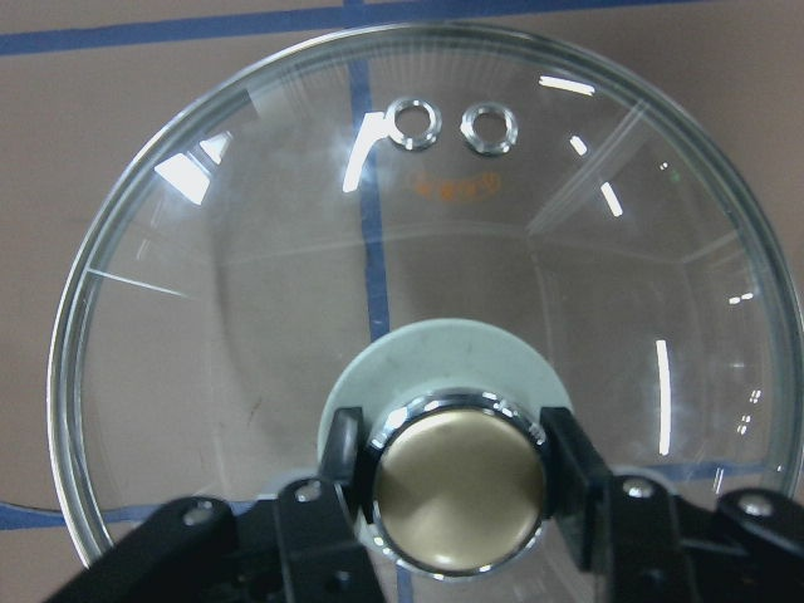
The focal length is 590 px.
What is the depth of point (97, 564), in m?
0.091
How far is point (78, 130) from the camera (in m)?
0.274
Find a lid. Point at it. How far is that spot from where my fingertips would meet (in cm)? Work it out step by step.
Where the fingertips would meet: pixel (454, 441), depth ≈ 15.9 cm
Lid: pixel (383, 179), depth ≈ 25.9 cm
Ahead = object depth - fingertip depth = 25.9 - 15.9 = 10.0 cm
Right of the fingertips ≈ -2.4 cm
Down from the fingertips ≈ -9.2 cm
Total distance = √(ahead² + right² + down²) = √(10.0² + (-2.4)² + (-9.2)²) = 13.8 cm
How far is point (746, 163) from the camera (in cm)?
27.8
